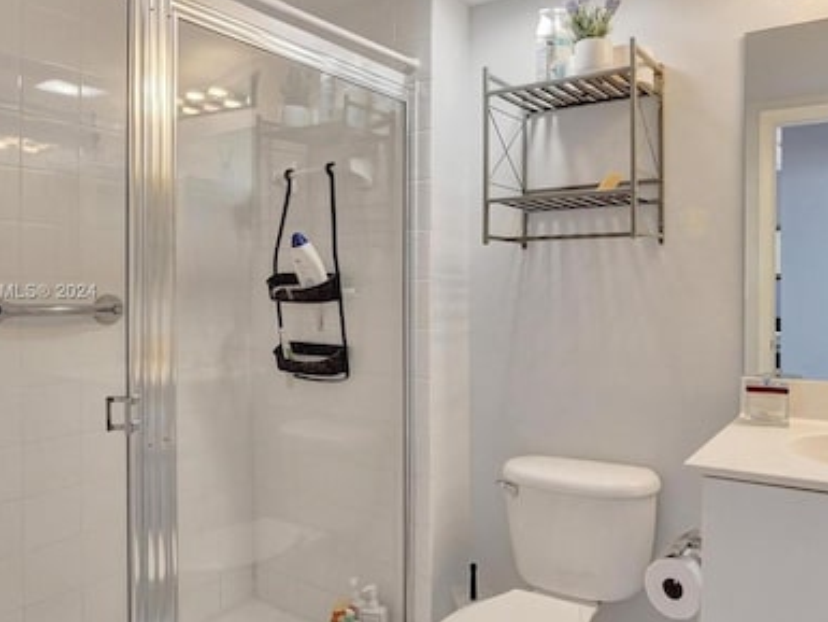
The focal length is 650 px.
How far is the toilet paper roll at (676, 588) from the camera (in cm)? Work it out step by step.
Edges: (672, 556), (672, 620)
Real size ~ 15.7 cm
Apparent size = 620 - 556 = 64 px
Depth = focal length * real size / apparent size = 650 * 15.7 / 64 = 159.5 cm
